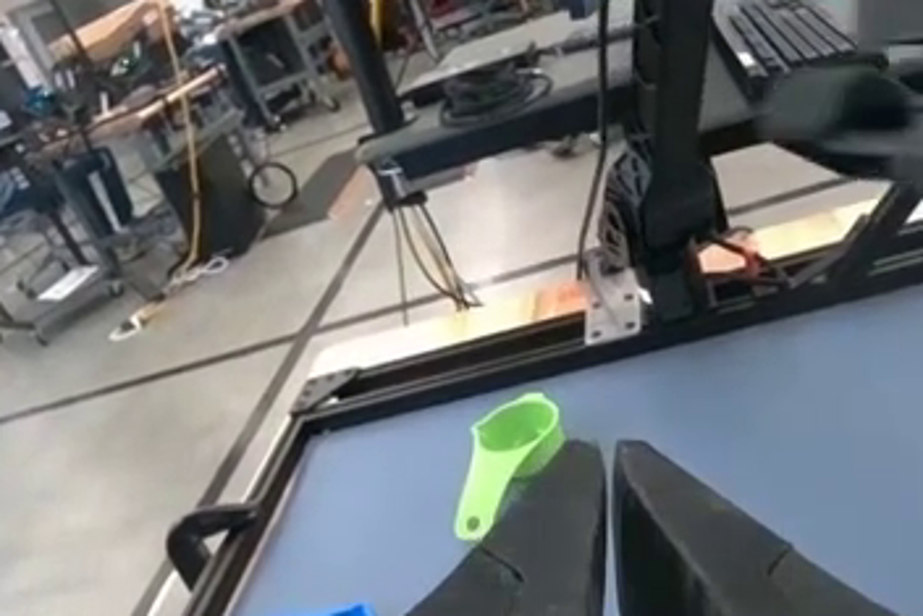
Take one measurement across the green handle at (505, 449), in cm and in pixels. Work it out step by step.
True span ≈ 10.3 cm
Opposite edges: (459, 503), (547, 402)
Apparent span = √((547 − 459)² + (503 − 402)²) = 134 px
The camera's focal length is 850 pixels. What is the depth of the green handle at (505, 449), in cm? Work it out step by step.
Depth = focal length × true span / apparent span = 850 × 10.3 / 134 = 65.3 cm
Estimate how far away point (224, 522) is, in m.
0.676
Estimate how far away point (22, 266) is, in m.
5.127
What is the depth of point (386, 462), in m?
0.720
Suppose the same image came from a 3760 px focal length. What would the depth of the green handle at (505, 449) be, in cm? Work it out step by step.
Depth = focal length × true span / apparent span = 3760 × 10.3 / 134 = 289.0 cm
